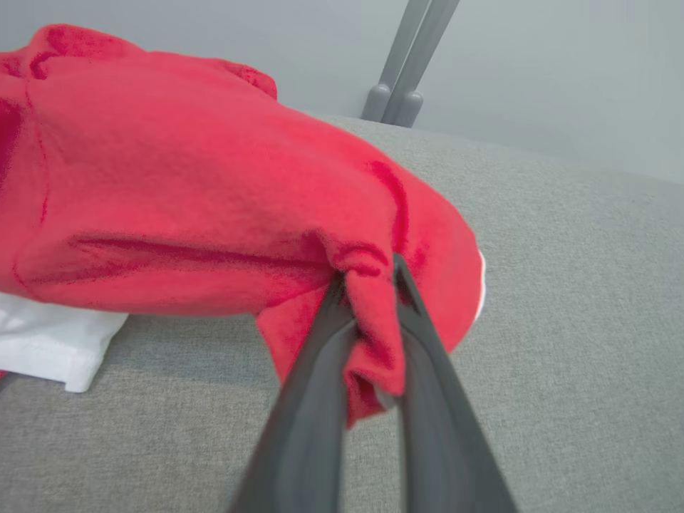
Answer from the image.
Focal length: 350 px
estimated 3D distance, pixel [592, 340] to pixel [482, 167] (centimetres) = 19.9
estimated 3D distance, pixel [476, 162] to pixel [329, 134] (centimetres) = 30.2
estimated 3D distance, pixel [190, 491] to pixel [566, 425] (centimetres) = 23.9
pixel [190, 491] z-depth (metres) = 0.176
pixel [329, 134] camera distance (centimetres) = 11.6
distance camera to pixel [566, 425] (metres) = 0.236
